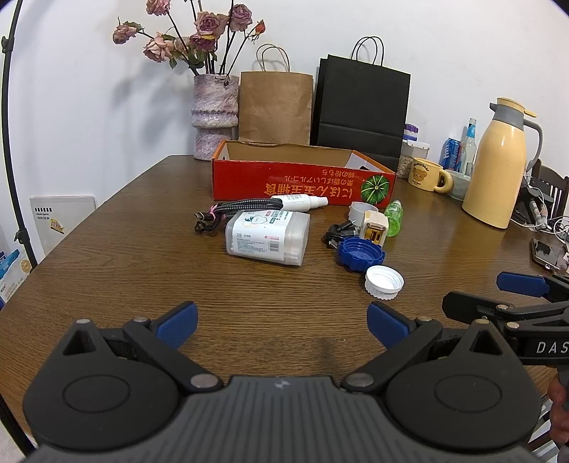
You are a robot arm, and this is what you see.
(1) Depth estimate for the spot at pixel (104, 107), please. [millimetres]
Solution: 665
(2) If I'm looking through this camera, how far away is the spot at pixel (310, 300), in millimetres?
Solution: 240
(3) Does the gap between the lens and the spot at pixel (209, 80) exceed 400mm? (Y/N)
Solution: Y.
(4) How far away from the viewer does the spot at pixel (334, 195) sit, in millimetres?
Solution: 454
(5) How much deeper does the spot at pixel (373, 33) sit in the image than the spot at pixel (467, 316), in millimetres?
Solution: 480
